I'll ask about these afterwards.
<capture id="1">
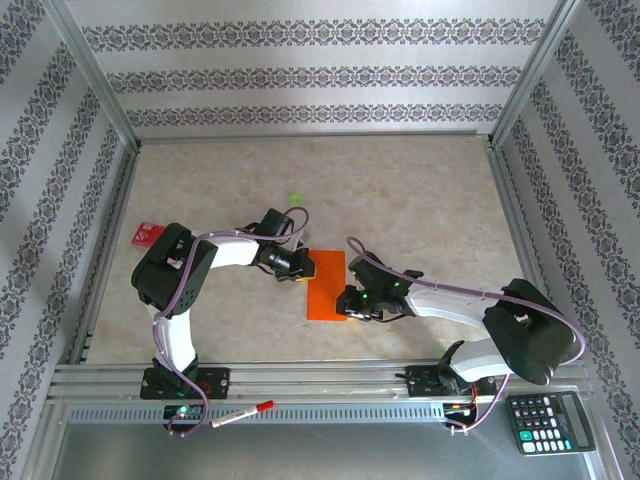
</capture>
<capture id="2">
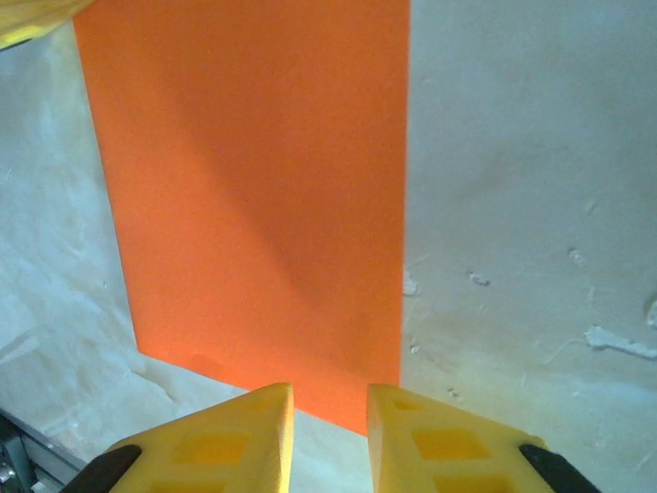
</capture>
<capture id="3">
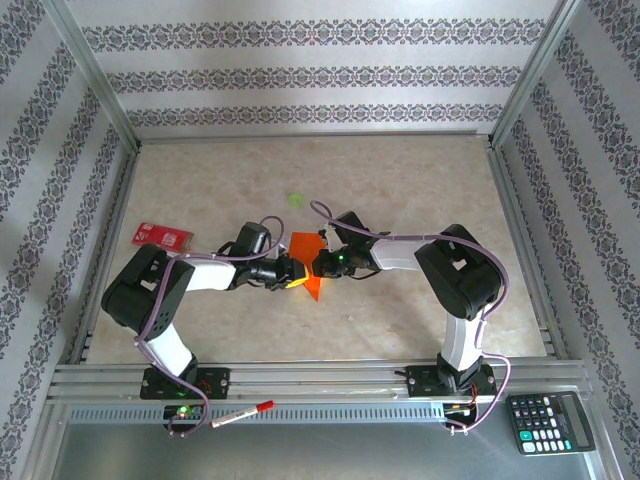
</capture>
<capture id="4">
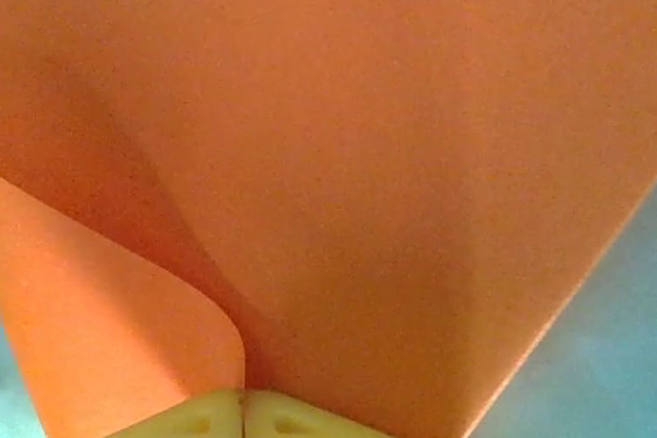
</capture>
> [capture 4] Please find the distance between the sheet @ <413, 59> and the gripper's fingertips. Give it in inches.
2.2
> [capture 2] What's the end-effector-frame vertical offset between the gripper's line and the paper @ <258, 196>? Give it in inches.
1.6 up
